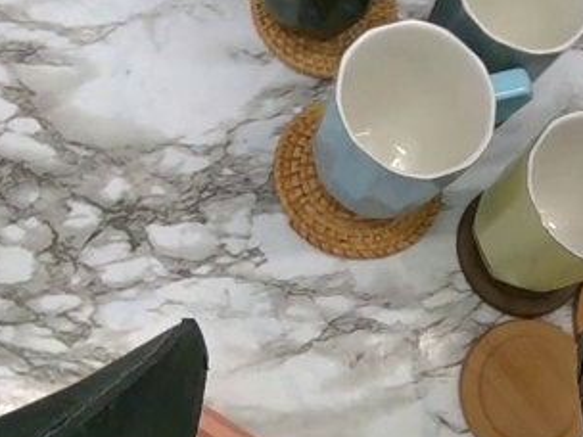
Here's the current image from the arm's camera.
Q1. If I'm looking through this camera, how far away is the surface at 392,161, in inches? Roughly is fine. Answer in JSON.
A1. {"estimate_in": 16}

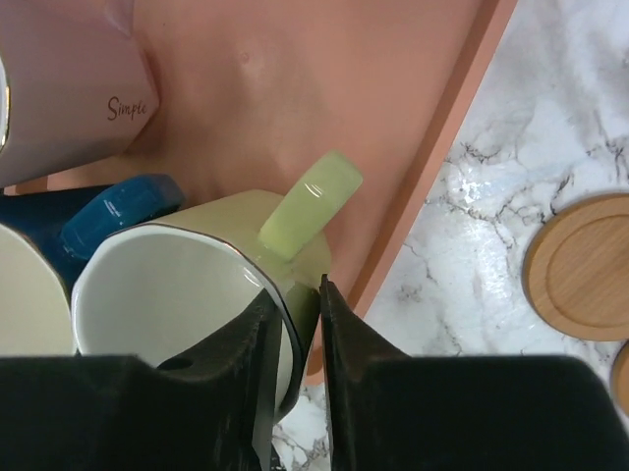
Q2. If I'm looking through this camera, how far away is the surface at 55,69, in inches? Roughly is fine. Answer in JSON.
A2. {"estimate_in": 5}

